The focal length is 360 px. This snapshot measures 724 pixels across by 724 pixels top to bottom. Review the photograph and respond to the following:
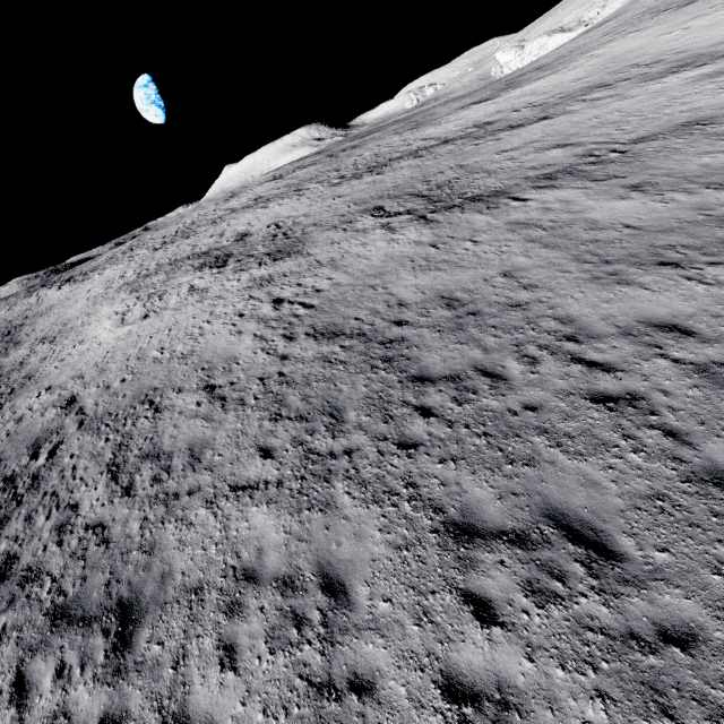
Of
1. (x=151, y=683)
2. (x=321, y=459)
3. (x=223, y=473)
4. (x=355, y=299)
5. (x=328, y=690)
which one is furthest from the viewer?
(x=355, y=299)

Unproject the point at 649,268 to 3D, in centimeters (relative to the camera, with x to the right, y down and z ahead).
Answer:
(820, -266, 1031)

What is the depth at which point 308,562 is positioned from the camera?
6.65 metres

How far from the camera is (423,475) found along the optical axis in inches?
289

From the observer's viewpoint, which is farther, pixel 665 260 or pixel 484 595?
pixel 665 260

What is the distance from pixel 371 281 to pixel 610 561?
12.0 m

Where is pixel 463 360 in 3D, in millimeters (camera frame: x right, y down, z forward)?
(2696, -45, 9641)

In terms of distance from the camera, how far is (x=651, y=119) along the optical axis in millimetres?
19406

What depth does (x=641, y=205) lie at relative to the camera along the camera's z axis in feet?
43.2

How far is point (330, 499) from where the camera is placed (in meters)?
7.55

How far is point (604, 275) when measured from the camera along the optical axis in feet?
35.1

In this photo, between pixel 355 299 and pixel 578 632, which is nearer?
pixel 578 632

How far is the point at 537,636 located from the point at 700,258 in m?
10.9

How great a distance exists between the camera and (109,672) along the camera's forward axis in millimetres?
6246

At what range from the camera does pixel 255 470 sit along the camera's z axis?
29.1 ft

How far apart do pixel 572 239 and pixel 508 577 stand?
38.5ft

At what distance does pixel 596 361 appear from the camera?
8.32 metres

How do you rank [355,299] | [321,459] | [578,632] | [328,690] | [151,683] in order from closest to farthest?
1. [578,632]
2. [328,690]
3. [151,683]
4. [321,459]
5. [355,299]

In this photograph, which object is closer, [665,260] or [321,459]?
[321,459]

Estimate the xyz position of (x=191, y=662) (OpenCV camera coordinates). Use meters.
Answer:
(-2.81, 4.95, 5.97)

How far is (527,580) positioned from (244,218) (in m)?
40.0

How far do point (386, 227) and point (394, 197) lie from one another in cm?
554

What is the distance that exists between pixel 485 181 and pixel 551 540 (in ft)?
65.3
